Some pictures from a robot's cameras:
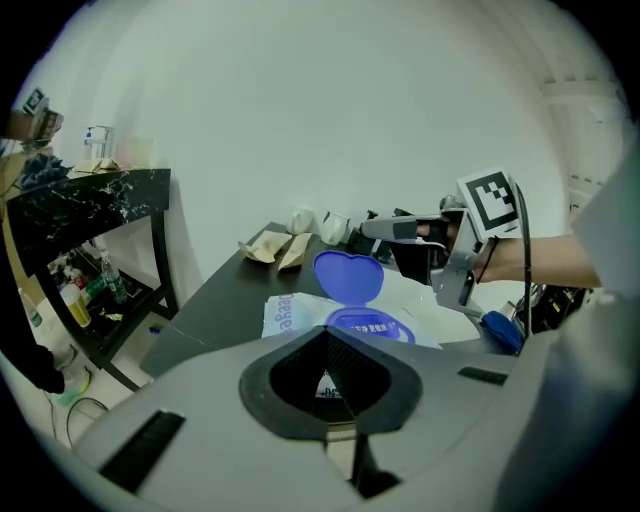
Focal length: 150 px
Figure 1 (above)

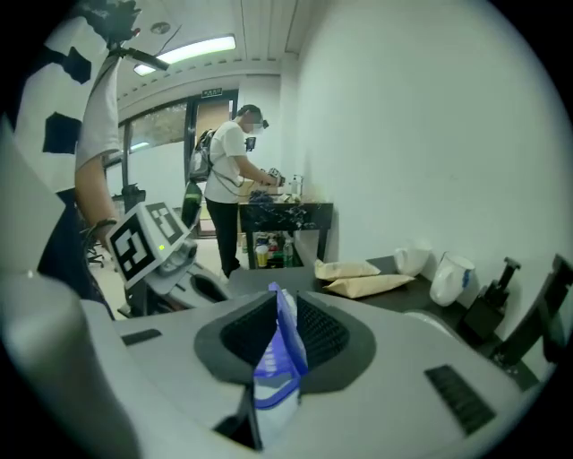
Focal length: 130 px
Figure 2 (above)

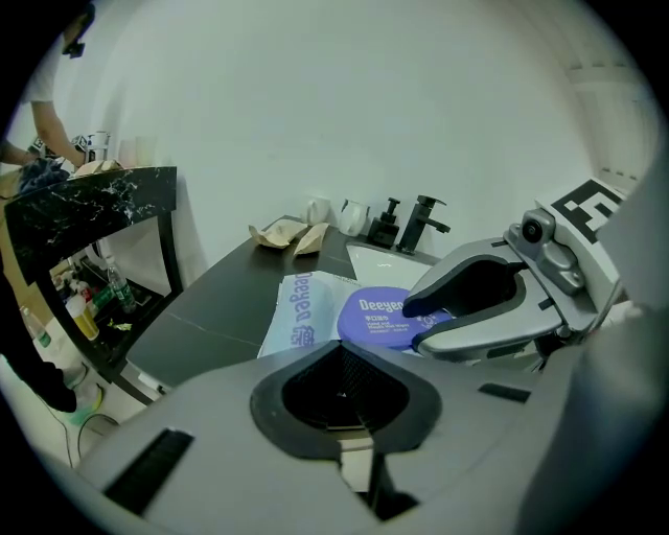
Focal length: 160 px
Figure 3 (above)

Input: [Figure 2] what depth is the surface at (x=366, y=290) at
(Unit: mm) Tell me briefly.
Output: Approximately 214 millimetres.
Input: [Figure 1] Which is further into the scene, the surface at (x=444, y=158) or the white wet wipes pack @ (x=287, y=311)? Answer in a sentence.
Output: My answer is the surface at (x=444, y=158).
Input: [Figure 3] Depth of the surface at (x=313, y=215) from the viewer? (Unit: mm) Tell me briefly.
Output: 386 millimetres, roughly.
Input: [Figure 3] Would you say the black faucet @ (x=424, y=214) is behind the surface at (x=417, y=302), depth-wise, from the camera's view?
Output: yes
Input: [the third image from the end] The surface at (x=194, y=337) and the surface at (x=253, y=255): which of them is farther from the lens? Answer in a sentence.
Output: The surface at (x=253, y=255) sits farther back.
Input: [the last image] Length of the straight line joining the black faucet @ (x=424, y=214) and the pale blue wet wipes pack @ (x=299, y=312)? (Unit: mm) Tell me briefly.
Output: Close to 457 millimetres.
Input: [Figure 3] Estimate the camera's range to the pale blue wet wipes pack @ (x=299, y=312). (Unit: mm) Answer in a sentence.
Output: It's 111 millimetres away.
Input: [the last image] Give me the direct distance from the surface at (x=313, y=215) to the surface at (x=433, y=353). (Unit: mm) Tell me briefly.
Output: 374 millimetres or so.
